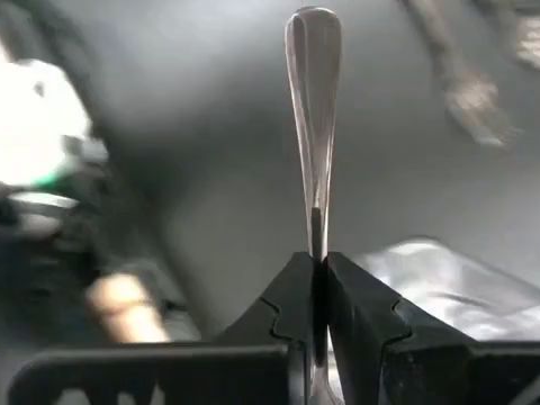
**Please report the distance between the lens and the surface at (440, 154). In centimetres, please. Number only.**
23.6

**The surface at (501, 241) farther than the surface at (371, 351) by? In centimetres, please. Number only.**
20.0

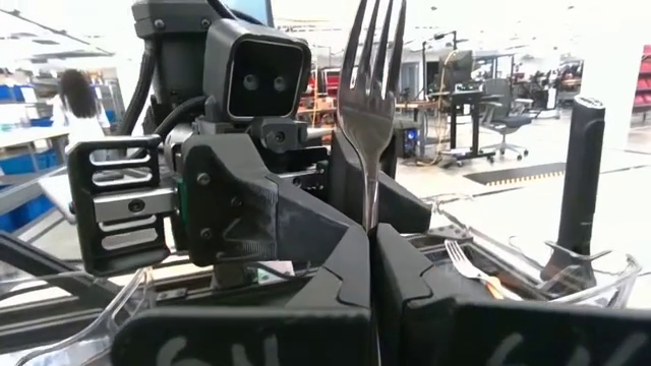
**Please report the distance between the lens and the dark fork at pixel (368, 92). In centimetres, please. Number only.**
12.5

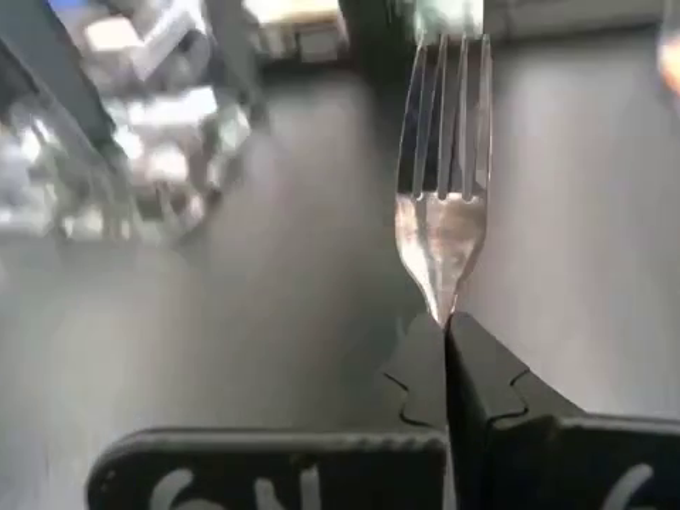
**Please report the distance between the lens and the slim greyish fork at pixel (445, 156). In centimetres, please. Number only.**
11.8

